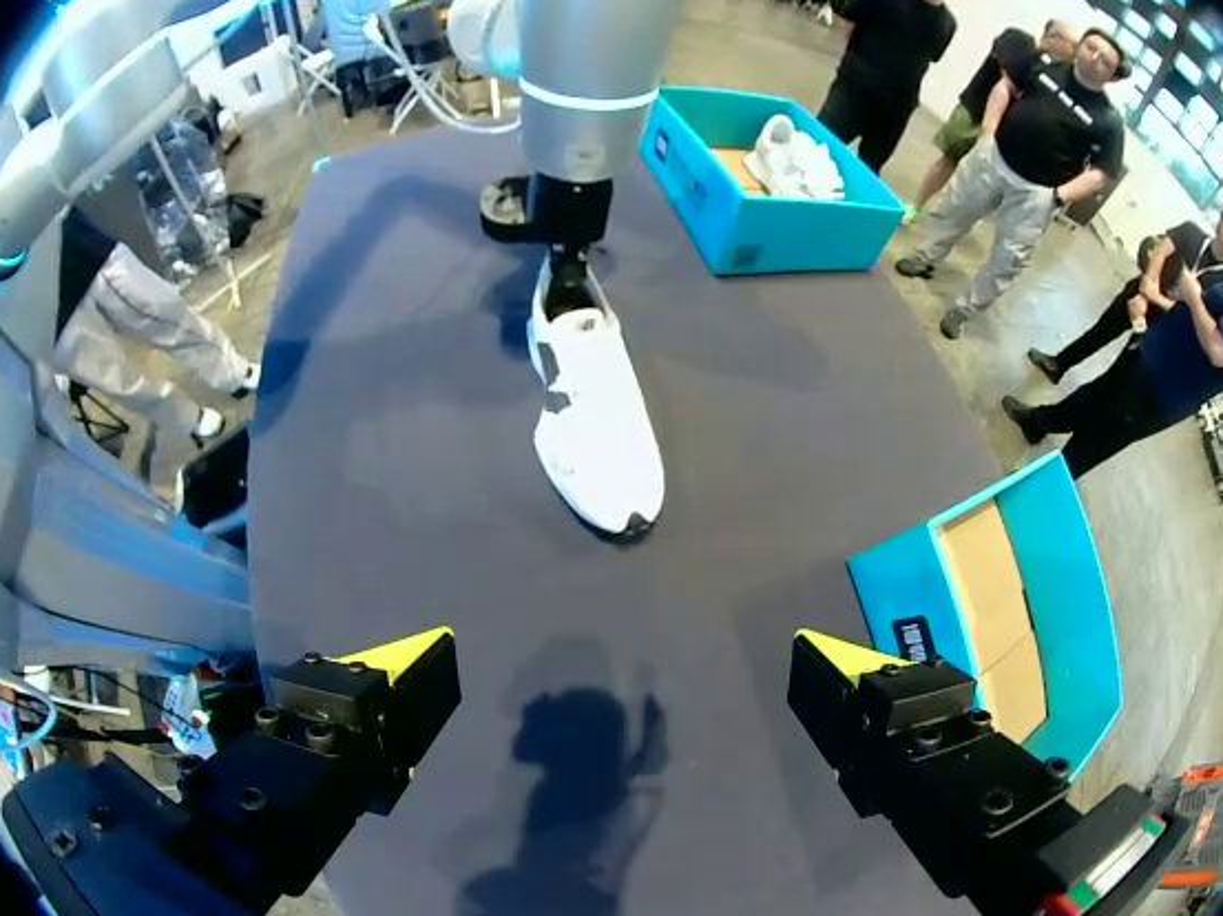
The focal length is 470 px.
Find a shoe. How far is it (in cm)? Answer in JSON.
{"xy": [598, 401], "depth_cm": 40.6}
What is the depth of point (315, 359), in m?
0.49
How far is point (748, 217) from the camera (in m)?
0.50
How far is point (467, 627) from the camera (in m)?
0.40
